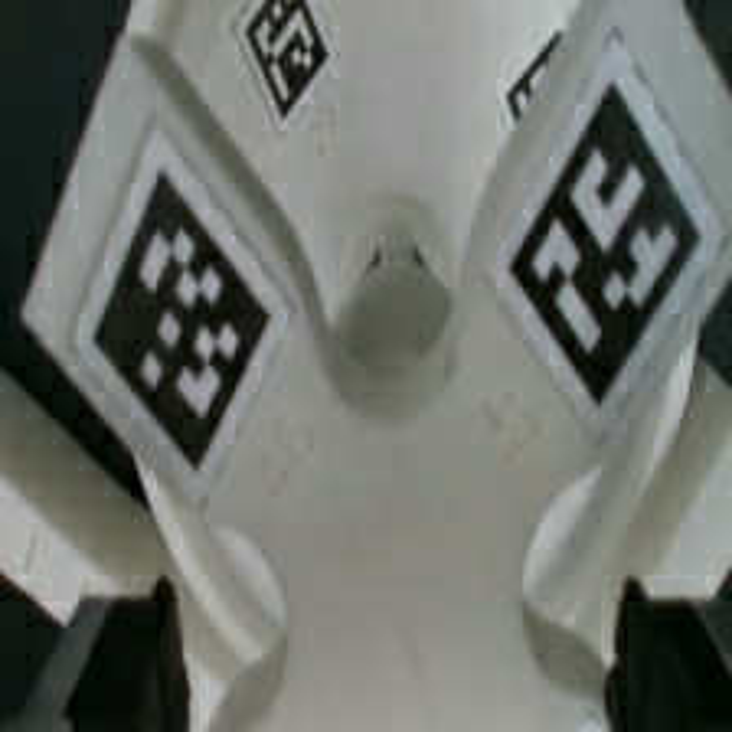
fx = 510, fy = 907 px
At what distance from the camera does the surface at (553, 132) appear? Around 73 mm
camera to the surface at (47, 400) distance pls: Around 204 mm
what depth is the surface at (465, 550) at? Around 86 mm
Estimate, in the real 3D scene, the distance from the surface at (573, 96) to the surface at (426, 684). Around 59 mm
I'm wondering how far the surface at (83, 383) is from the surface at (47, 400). Around 147 mm
